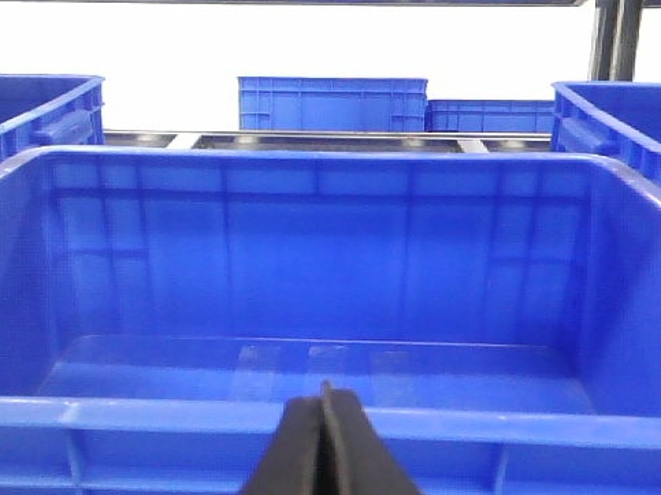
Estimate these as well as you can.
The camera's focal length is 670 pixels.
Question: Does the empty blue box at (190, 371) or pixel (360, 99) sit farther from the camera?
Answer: Looks like pixel (360, 99).

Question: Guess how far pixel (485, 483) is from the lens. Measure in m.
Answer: Depth: 0.219 metres.

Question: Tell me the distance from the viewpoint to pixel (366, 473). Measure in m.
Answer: 0.085 metres or so.

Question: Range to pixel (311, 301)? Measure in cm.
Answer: Roughly 54.3 centimetres from the viewpoint.

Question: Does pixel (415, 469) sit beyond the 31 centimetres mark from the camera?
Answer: No.

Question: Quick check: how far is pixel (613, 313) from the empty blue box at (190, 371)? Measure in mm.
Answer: About 307 millimetres apart.

